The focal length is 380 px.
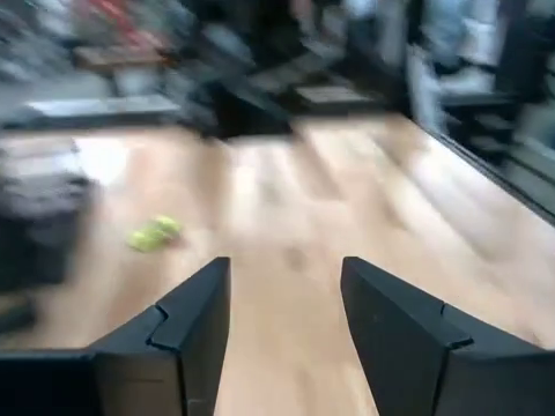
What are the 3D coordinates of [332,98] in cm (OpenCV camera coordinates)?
(10.3, -20.6, 71.6)

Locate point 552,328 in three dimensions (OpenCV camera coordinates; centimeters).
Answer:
(18.9, 8.3, 26.5)

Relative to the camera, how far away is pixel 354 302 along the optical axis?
0.319 ft

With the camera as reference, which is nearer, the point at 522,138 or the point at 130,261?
the point at 130,261

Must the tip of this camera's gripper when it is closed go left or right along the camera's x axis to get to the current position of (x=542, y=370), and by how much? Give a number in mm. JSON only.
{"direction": "right", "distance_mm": 26}

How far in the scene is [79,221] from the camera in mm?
380

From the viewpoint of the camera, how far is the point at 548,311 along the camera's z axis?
278 mm

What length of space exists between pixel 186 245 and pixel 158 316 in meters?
0.290

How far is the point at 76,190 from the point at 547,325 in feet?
1.519

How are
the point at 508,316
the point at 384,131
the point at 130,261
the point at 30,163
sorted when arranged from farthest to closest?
1. the point at 384,131
2. the point at 30,163
3. the point at 130,261
4. the point at 508,316

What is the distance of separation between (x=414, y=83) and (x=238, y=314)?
542 millimetres

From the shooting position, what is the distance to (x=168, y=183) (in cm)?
46.5

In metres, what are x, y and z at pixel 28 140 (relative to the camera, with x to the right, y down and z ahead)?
(-0.426, -0.116, 0.615)

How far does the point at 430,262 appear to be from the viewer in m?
0.328

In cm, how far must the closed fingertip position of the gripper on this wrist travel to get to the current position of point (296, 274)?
20.8

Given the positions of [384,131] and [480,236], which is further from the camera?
[384,131]

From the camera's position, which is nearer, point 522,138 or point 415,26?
point 415,26

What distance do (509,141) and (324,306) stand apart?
24.56 inches

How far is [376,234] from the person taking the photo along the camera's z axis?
0.365 meters

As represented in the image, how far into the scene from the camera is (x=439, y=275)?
312 mm

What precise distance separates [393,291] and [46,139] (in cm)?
68.9

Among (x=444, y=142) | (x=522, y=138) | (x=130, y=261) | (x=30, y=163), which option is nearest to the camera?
(x=130, y=261)

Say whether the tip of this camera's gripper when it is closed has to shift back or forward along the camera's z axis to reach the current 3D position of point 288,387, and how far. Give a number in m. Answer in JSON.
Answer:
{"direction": "forward", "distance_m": 0.115}

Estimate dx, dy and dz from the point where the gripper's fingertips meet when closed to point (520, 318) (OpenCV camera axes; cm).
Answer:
(16.9, 5.9, 16.3)

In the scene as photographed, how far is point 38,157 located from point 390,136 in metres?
0.501

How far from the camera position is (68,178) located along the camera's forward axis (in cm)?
43.7

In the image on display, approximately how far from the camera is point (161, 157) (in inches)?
21.19
